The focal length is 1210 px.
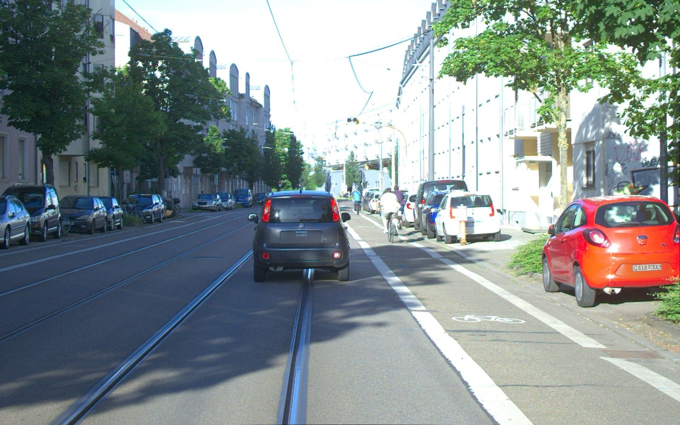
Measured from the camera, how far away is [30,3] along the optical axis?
4301 cm

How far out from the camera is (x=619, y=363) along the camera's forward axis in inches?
442

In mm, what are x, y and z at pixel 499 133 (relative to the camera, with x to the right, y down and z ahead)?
(6870, -3171, 51646)

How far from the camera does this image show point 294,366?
1043cm

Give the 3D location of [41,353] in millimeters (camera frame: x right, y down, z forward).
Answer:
(-2697, 1316, 11039)

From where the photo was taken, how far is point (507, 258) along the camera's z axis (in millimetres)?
26788

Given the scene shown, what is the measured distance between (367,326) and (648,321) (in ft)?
11.8

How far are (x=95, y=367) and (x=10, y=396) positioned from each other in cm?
148

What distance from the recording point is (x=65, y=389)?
29.8 feet

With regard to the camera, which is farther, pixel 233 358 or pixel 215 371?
pixel 233 358

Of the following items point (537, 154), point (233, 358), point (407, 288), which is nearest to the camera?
point (233, 358)

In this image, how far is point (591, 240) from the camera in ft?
54.5

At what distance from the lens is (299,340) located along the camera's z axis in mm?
12132

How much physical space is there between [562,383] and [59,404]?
13.0 ft

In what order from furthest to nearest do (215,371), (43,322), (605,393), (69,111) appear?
(69,111)
(43,322)
(215,371)
(605,393)

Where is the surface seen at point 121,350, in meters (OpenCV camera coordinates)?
(-2.03, 1.33, 11.41)

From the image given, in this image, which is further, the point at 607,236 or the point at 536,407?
the point at 607,236

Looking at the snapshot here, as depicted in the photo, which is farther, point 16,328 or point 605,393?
point 16,328

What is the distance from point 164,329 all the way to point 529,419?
5.86 m

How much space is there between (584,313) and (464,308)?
153 cm

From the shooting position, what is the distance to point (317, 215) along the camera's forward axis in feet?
63.8

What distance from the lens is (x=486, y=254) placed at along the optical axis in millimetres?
28369

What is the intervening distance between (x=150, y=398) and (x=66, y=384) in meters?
0.92
